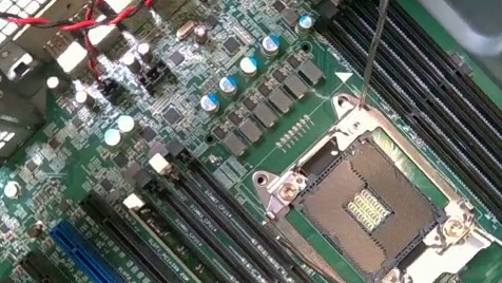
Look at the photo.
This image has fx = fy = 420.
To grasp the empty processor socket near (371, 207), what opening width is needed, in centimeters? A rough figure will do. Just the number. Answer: 7
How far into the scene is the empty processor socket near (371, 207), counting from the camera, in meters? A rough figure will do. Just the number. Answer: 0.21
